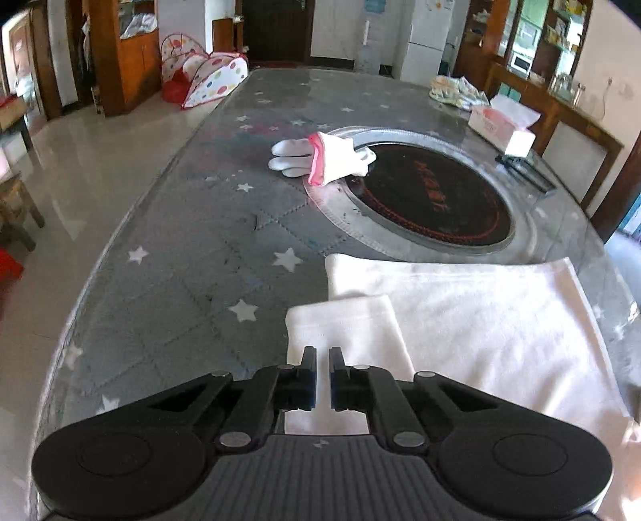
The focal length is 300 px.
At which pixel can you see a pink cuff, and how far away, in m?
[321,158], 0.293 m

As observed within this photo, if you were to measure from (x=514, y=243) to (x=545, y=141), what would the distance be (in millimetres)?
1531

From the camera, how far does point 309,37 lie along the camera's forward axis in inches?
117.61

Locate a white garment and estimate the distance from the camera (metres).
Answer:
[481, 321], 0.218 metres

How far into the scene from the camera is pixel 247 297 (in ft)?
0.726

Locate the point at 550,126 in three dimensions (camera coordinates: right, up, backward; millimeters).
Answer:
(1236, 843, -1094)

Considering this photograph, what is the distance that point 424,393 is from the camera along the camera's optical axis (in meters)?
0.080

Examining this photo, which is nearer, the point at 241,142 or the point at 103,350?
the point at 103,350

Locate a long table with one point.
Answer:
(180,261)

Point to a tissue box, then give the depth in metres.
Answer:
[501,128], 0.443 metres

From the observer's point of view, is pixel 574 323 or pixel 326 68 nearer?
pixel 574 323

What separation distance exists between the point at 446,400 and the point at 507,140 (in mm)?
569

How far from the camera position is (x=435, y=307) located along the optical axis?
0.728 feet

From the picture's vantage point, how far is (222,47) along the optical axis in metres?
2.580

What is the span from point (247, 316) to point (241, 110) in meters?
0.426

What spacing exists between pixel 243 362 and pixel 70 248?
5.076 feet

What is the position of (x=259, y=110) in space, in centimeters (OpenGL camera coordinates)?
(-11.2, 30.3, -45.7)

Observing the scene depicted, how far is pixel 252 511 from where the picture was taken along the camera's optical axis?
4.0 cm

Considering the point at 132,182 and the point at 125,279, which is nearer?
the point at 125,279

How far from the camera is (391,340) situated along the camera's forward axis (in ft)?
0.609

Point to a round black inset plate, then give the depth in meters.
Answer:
(433, 192), 0.342 meters

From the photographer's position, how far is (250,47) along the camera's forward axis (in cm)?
307.8
